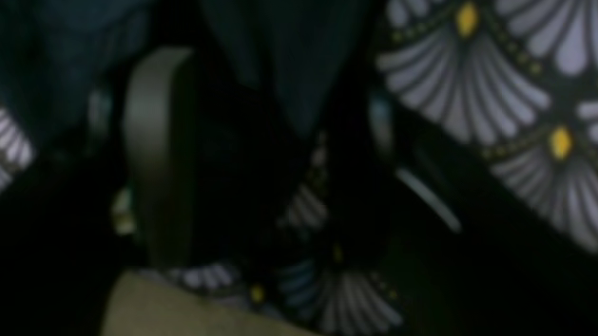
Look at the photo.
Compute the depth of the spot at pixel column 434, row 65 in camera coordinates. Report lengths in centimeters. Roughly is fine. approx. 10 cm
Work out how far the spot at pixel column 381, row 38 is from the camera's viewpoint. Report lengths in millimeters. approx. 98 mm
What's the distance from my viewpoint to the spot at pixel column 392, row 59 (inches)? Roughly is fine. approx. 4 in
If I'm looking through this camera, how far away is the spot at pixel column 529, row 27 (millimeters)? approx. 94 mm
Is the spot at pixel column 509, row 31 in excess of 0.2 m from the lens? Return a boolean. false
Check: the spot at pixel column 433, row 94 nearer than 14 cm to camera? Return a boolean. true
